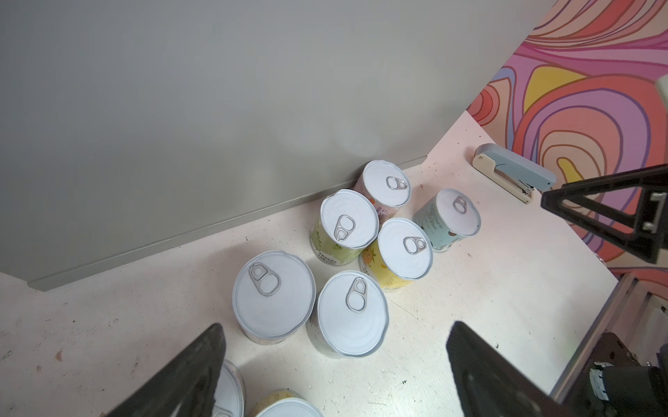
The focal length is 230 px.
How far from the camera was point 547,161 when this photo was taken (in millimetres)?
566

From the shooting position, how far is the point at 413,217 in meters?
0.39

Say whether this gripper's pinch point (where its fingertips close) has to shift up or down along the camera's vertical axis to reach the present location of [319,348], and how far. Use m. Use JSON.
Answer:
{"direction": "down", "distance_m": 0.091}

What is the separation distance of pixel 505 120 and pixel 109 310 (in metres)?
0.83

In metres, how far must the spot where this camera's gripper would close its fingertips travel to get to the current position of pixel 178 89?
0.15

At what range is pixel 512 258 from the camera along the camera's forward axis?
41.4 cm

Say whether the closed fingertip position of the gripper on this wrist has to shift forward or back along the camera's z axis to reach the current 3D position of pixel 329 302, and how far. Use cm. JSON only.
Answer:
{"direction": "forward", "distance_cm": 13.2}

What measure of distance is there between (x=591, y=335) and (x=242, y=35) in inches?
23.91

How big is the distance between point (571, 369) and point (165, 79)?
56.5 centimetres

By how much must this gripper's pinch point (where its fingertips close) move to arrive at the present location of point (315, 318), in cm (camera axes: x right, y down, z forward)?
(-1.9, 5.1, 12.9)

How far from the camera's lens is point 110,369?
0.20 meters

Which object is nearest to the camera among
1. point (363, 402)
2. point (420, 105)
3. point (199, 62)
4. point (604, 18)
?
point (199, 62)

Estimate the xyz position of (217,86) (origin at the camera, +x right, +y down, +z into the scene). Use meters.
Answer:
(-0.075, -0.070, 0.147)

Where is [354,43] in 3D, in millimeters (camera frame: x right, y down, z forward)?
(13, -111, 172)

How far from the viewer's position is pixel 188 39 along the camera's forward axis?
0.12 m

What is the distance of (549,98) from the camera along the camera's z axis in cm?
53.3

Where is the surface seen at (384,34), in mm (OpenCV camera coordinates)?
(36, -121, 178)

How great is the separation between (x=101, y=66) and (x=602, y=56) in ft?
2.44

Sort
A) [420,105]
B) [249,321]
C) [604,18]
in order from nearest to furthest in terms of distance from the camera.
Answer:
1. [249,321]
2. [420,105]
3. [604,18]

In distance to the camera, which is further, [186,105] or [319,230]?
[319,230]

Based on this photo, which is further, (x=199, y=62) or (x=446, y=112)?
(x=446, y=112)

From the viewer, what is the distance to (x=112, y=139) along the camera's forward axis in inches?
5.58

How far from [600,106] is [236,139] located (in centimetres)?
68.8

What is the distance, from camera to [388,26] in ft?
0.57

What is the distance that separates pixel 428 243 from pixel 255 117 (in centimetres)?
24.1

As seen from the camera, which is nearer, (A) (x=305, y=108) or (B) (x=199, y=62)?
(B) (x=199, y=62)

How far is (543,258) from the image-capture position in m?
0.44
